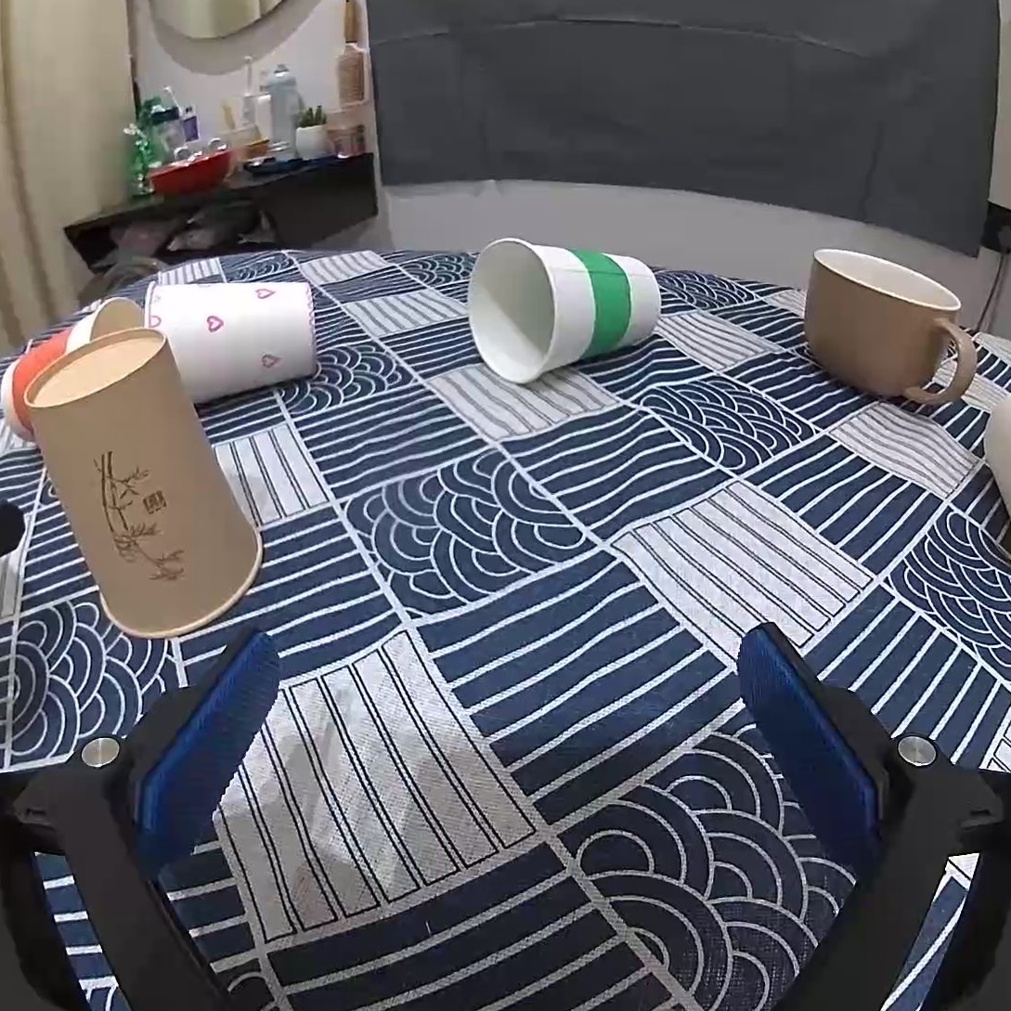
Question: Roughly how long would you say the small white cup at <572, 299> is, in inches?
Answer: approximately 4.1 in

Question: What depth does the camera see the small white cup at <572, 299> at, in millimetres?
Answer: approximately 261 mm

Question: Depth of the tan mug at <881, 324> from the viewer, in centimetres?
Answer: approximately 25.1 cm

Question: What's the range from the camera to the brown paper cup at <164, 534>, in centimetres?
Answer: approximately 15.1 cm

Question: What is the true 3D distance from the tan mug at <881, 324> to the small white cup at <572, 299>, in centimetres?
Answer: approximately 17.2 cm

